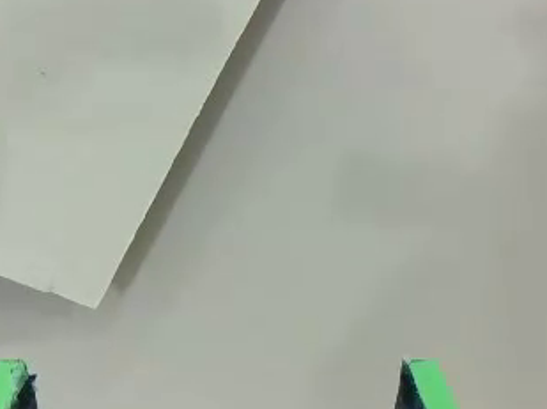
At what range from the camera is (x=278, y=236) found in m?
0.372

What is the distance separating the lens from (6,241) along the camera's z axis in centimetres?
30.5

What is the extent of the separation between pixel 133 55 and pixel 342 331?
0.644ft

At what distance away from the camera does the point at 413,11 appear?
0.375 meters

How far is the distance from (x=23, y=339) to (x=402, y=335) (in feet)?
0.757

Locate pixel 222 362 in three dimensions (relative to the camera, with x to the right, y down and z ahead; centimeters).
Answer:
(-3.0, 9.3, 37.1)

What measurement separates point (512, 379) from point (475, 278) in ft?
0.233

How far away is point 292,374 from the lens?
0.372 metres

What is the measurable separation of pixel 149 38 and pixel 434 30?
173mm

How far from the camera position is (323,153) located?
1.223 feet

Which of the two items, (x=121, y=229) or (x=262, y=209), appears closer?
(x=121, y=229)

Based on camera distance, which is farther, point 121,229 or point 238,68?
point 238,68

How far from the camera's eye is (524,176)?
376mm

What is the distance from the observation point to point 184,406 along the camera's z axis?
0.370 metres

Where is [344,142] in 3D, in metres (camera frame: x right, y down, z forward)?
(0.041, -0.036, 0.373)

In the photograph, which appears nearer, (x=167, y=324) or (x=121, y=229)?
(x=121, y=229)

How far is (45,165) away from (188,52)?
0.095 m

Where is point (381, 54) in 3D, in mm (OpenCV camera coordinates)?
(65, -90, 374)

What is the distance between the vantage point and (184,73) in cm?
33.1

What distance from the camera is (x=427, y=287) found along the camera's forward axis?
374mm

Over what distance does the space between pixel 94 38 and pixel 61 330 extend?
17.6 cm
